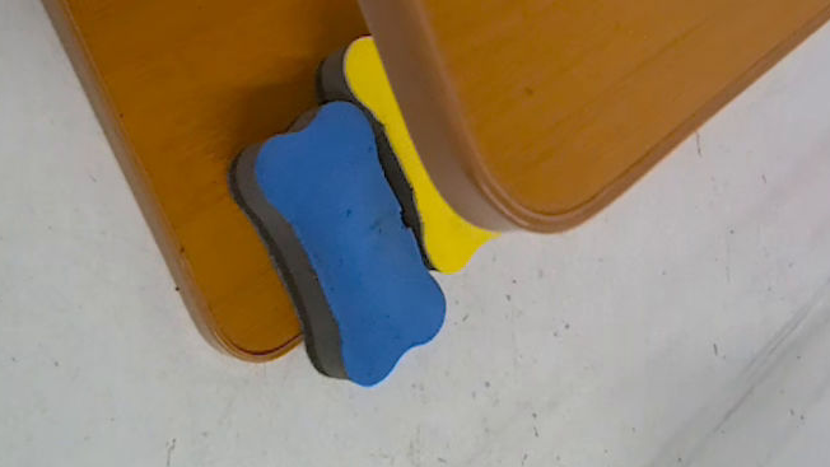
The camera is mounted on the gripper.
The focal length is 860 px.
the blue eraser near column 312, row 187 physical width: 3.7 cm
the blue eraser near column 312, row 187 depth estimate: 23.0 cm
